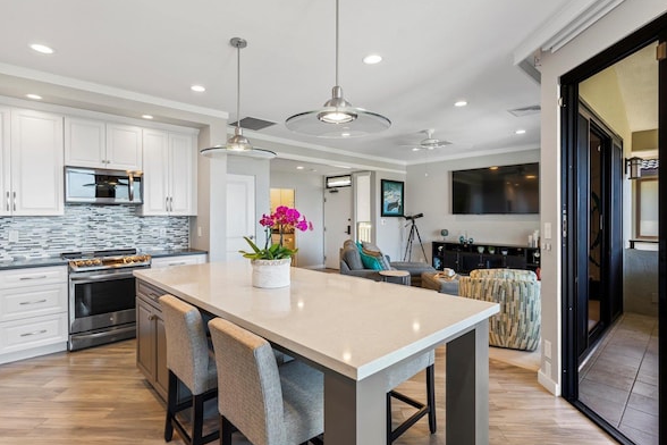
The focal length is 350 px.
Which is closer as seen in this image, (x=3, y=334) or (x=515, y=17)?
(x=515, y=17)

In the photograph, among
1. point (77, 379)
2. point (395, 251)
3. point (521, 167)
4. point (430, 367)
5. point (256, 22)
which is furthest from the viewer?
point (395, 251)

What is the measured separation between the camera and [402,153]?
7265 millimetres

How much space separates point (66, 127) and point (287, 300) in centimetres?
326

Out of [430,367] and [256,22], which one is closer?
[430,367]

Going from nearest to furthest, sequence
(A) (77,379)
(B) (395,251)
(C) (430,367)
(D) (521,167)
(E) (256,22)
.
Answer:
(C) (430,367) < (E) (256,22) < (A) (77,379) < (D) (521,167) < (B) (395,251)

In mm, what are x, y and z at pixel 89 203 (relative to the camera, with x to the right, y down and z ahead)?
(-2662, -204, 3770)

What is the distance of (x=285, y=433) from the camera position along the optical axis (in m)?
1.25

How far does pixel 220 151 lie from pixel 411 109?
264 centimetres

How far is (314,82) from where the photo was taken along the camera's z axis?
11.2 feet

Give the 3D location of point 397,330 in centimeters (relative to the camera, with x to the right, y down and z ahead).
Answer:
(24, 40, 132)

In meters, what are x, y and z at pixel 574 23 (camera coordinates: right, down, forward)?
(1.52, -1.26, 2.25)

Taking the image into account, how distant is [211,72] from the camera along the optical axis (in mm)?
3120

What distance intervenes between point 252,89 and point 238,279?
2150mm

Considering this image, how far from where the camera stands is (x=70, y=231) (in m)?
3.76

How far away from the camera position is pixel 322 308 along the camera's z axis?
64.6 inches

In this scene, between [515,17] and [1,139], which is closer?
[515,17]

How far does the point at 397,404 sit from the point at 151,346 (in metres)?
1.75

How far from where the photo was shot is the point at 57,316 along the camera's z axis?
3.28m

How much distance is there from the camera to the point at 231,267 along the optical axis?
2850 millimetres

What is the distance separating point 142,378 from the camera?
9.16 feet

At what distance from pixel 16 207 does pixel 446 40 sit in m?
4.02

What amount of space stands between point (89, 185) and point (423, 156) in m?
6.09
